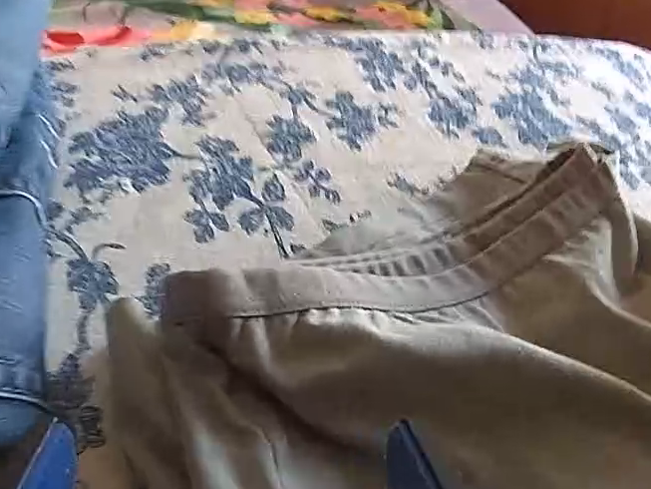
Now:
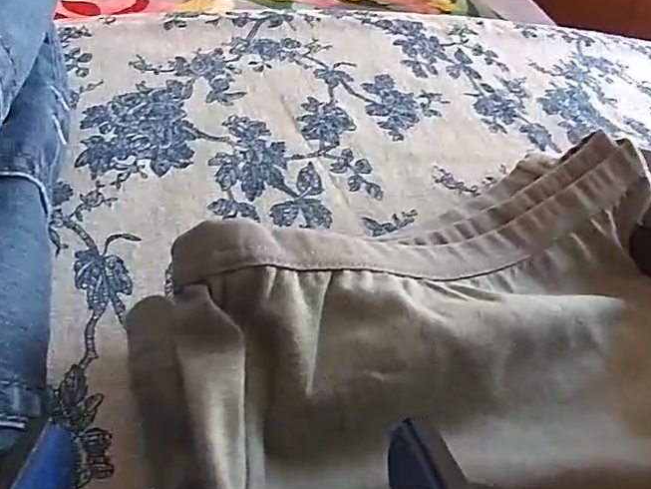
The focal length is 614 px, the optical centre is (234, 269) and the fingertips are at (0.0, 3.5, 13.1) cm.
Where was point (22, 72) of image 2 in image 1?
[16, 105]
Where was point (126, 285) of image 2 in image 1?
[112, 287]
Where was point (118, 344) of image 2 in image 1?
[107, 336]
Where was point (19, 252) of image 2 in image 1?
[19, 258]
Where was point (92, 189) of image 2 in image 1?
[80, 205]
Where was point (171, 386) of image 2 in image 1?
[159, 386]
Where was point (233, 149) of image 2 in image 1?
[205, 165]
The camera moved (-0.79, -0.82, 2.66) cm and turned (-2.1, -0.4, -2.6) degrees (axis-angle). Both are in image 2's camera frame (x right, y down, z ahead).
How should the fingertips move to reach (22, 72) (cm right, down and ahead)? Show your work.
Match in image 1: (16, 105)
Lens distortion: too large to triangulate
Estimated depth ≈ 15.4 cm
Right of the camera ≈ -5.8 cm
Down from the camera ≈ -5.4 cm
From the fingertips = (right, down, depth) - fingertips = (-5.8, -5.4, 15.4) - (0.0, 3.5, 13.1) = (-5.8, -8.9, 2.3) cm
Would closing now pinch that exact spot? no
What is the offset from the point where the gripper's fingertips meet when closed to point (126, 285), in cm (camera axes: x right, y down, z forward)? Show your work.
Match in image 1: (112, 287)
Lens distortion: small
Without the rotation = (112, 287) rotated by (2.1, 0.4, 2.6) degrees = (116, 259)
Disparity in y = 259 - 285 = -26 px
Pixels from centre = 259 - 269 = -10 px
Depth = (focal length × move down - pixels from centre × move ahead) / disparity = (614 × (-0.82) - (-10) × 2.66) / (-26) = (-503.48 - (-26.6)) / (-26) = -476.88 / (-26) = 18.3 cm
Right of the camera = (x - centre x) × depth / focal length = (126 - 234) × 18.3 / 614 = -3.2 cm
Down from the camera = (y - centre y) × depth / focal length = (285 - 269) × 18.3 / 614 = 0.5 cm
From the fingertips = (right, down, depth) - fingertips = (-3.2, 0.5, 18.3) - (0.0, 3.5, 13.1) = (-3.2, -3.0, 5.2) cm
Would closing now pinch that exact spot? no
